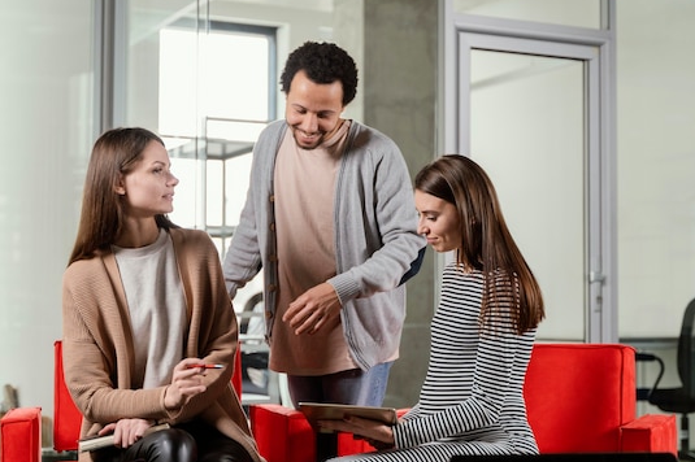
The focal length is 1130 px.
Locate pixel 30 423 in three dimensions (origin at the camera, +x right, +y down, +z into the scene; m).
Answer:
(-0.81, 0.50, 2.91)

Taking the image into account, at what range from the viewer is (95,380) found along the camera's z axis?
2732 millimetres

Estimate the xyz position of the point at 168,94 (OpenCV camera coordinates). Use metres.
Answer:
(-0.68, -0.52, 4.28)

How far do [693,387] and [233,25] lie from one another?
9.04ft

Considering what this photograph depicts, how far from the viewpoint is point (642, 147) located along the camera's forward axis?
17.7 feet

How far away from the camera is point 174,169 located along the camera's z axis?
4198 mm

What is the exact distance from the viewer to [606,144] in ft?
17.5

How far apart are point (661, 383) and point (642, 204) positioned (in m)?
0.86

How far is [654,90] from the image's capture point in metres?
5.42

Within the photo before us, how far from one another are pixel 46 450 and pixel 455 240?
7.18 ft

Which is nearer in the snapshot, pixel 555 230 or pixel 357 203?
pixel 357 203

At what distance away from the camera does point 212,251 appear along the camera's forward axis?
9.77 feet

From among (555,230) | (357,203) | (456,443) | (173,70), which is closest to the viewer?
(456,443)

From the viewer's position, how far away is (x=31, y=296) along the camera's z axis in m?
4.36

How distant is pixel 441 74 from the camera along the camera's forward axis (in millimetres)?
4979

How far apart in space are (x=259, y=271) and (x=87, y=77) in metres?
1.23

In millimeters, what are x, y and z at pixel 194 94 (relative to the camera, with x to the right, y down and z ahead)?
(-584, -522, 4312)

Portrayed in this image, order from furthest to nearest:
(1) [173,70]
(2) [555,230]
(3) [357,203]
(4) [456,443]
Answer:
(2) [555,230], (1) [173,70], (3) [357,203], (4) [456,443]

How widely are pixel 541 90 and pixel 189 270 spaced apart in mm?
2774

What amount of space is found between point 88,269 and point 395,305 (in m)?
1.36

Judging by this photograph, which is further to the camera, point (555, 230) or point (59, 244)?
point (555, 230)

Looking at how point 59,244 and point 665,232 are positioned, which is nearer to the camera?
point 59,244

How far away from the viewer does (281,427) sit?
3.10 meters
